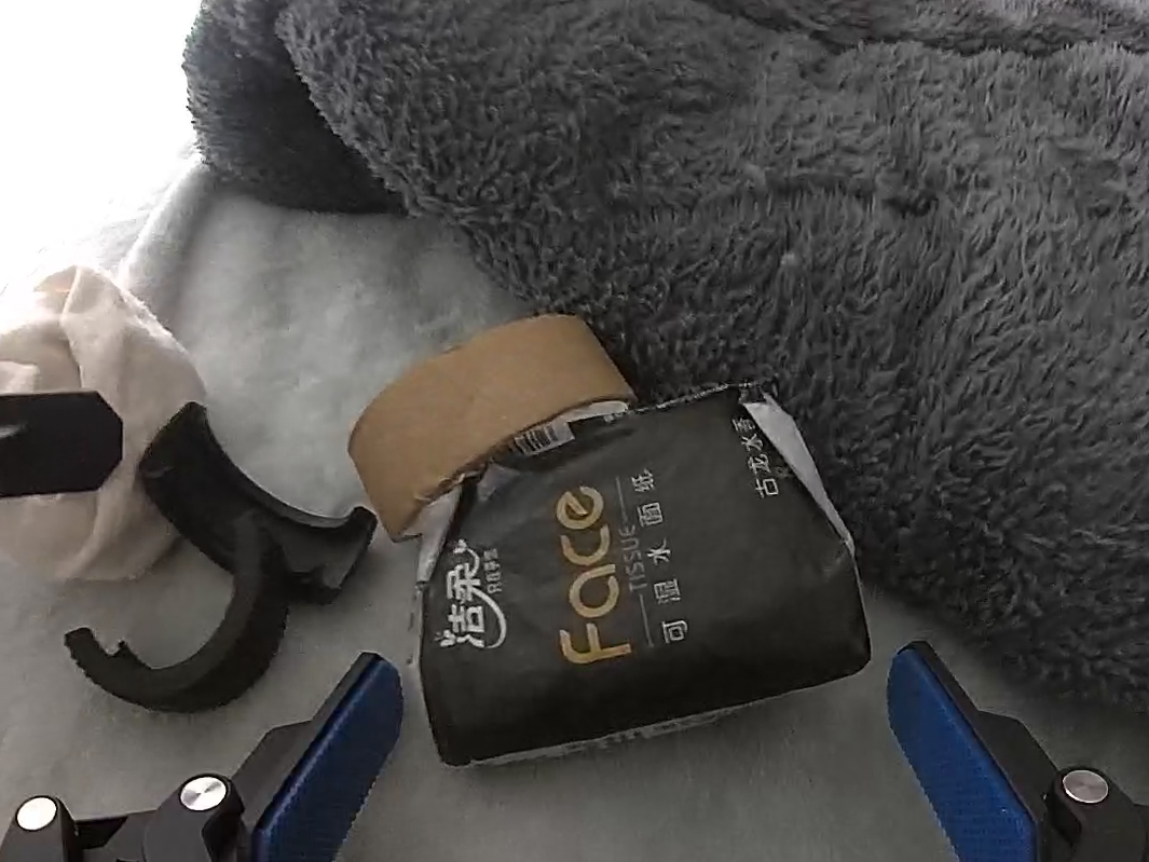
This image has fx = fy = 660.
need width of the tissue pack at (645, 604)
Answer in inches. About 2.8 inches, judging by the image.
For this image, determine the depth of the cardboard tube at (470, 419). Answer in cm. Estimated at 11.4 centimetres.
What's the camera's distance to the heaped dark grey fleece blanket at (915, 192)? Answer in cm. 11.8 centimetres or so.
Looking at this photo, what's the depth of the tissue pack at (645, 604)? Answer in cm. Close to 10.0 centimetres.
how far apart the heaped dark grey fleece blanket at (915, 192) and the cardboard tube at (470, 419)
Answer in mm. It comes to 98 millimetres.
